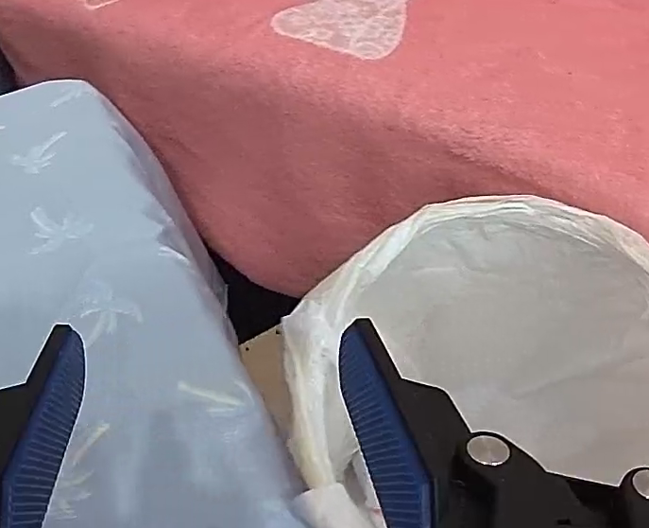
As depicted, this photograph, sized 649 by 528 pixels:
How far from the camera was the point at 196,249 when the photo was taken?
53.6 cm

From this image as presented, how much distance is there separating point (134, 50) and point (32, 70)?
237 mm

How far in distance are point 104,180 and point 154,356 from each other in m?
0.154

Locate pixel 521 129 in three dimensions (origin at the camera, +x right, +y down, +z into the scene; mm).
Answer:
(132, -84, 363)

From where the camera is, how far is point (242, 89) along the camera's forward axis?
17.18 inches

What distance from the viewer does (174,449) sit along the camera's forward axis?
255 millimetres

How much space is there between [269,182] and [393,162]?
0.118m

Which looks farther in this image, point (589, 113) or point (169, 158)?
point (169, 158)

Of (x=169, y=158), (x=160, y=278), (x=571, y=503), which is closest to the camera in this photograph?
(x=571, y=503)

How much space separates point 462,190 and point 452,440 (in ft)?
1.024

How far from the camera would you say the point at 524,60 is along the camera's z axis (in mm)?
421

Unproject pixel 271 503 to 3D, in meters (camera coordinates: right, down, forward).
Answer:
(-0.019, 0.105, 0.240)

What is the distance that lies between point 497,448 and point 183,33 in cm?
44.6

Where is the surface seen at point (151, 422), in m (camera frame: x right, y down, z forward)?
(-0.080, 0.077, 0.264)

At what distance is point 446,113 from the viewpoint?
1.227ft

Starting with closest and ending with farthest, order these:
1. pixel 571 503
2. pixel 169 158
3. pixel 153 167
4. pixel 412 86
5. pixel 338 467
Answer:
pixel 571 503
pixel 338 467
pixel 412 86
pixel 153 167
pixel 169 158

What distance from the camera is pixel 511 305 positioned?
0.395 meters

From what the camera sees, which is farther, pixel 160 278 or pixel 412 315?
pixel 412 315

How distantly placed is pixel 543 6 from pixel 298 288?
13.71 inches

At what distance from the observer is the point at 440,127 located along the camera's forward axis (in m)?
0.373

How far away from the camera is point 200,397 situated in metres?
0.276

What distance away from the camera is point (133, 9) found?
47.6 centimetres
